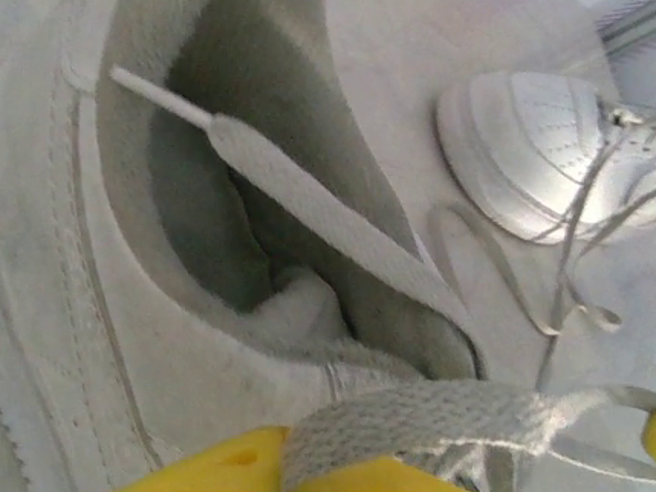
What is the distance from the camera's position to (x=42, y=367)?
157mm

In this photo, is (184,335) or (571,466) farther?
(571,466)

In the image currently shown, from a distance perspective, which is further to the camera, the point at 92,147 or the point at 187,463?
the point at 92,147

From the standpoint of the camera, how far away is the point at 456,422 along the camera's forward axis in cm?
7.7

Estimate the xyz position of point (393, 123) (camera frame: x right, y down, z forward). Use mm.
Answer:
(37, -70, 342)

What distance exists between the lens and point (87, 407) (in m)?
0.15

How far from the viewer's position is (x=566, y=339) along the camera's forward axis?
0.41 meters

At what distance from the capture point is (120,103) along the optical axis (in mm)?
129

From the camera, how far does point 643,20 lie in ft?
2.55

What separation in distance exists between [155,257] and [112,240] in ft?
0.04

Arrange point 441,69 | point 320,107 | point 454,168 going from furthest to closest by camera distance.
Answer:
point 441,69, point 454,168, point 320,107

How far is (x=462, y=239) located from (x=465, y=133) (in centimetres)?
6.1

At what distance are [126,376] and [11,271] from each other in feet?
0.16

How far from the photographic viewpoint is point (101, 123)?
12.7 cm

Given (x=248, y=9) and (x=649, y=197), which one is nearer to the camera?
(x=248, y=9)

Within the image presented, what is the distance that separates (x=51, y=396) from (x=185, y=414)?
0.147ft

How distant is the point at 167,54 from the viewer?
13.1cm

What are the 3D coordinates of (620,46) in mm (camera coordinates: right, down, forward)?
(378, -259, 800)

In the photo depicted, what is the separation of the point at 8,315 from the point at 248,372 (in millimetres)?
74

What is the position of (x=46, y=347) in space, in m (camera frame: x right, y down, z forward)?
(-0.075, 0.027, 0.156)

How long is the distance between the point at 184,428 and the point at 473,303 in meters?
0.23

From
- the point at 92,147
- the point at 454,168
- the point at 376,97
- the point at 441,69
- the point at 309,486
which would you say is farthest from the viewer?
the point at 441,69

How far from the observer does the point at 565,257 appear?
0.41 metres
